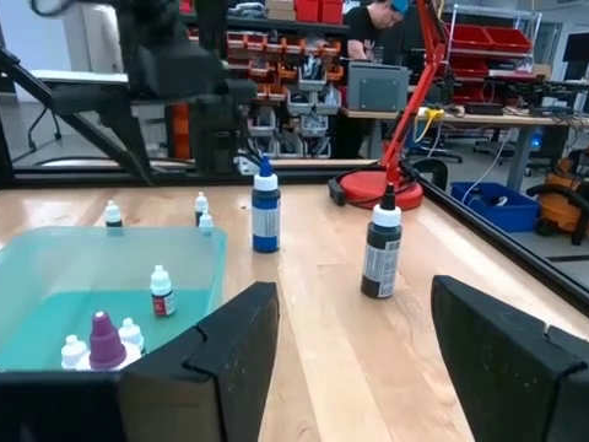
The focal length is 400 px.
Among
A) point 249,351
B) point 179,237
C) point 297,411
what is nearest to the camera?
point 249,351

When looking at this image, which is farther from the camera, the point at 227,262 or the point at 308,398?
the point at 227,262

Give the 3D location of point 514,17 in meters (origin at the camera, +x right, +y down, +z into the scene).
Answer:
(2.291, -2.113, 3.988)

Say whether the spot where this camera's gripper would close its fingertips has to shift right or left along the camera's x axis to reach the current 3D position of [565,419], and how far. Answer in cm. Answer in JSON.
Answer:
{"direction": "right", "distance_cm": 2.2}

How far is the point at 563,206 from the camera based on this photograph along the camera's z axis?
2.34 m

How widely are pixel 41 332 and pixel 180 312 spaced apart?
0.370 feet

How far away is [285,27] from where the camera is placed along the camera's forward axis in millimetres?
2028

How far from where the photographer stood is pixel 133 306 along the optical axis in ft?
1.26

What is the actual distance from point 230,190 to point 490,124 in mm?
2117

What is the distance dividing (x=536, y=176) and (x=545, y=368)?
150.02 inches

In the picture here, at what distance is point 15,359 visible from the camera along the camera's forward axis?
313mm

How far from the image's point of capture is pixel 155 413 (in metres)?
0.04

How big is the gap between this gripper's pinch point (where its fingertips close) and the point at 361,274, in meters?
0.34

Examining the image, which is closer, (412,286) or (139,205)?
(412,286)

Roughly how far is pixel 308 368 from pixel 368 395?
50mm

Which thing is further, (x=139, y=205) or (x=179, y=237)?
(x=139, y=205)

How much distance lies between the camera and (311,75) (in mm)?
2101

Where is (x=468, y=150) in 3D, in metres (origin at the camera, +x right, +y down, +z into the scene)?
(1.683, -0.683, 3.757)

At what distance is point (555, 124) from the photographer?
94.66 inches

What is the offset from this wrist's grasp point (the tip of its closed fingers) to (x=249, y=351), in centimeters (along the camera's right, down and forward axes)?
(-2.6, 0.5, -3.4)

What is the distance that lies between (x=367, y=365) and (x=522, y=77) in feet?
10.80

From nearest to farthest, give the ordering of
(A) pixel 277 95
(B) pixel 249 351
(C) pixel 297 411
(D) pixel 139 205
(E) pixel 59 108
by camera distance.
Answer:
(B) pixel 249 351, (C) pixel 297 411, (E) pixel 59 108, (D) pixel 139 205, (A) pixel 277 95

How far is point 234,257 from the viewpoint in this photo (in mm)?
470

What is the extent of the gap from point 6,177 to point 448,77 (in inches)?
100.36

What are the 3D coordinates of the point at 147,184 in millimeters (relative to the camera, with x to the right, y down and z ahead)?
(-246, -61, 687)

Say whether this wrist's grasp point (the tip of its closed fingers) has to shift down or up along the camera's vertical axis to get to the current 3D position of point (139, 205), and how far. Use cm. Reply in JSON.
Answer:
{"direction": "up", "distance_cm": 4.2}

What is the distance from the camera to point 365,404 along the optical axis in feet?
0.91
